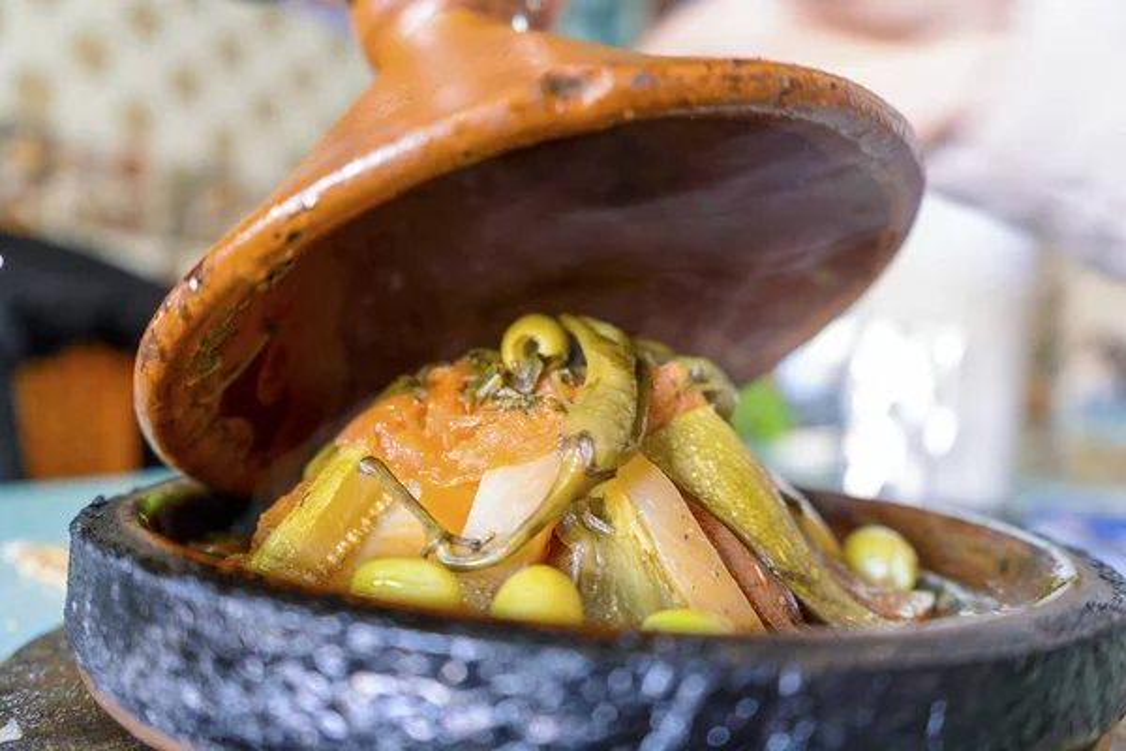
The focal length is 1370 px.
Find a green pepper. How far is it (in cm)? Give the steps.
Location: (582, 444)
Endpoints: (443, 564), (642, 365)
Apparent size = sqrt((642 - 443)**2 + (564 - 365)**2) = 281 px
Actual size ~ 6.3 cm
Depth = focal length * actual size / apparent size = 1370 * 6.3 / 281 = 30.7 cm
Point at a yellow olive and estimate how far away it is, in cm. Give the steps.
Location: (408, 582)
Endpoints: (353, 575), (460, 590)
Apparent size = sqrt((460 - 353)**2 + (590 - 575)**2) = 108 px
Actual size ~ 2.3 cm
Depth = focal length * actual size / apparent size = 1370 * 2.3 / 108 = 29.2 cm
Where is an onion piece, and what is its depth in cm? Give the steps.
Location: (685, 547)
Endpoints: (627, 464), (742, 629)
Apparent size = sqrt((742 - 627)**2 + (629 - 464)**2) = 201 px
Actual size ~ 4.5 cm
Depth = focal length * actual size / apparent size = 1370 * 4.5 / 201 = 30.7 cm
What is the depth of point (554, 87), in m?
0.280
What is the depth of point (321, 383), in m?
0.410
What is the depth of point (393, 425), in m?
0.343
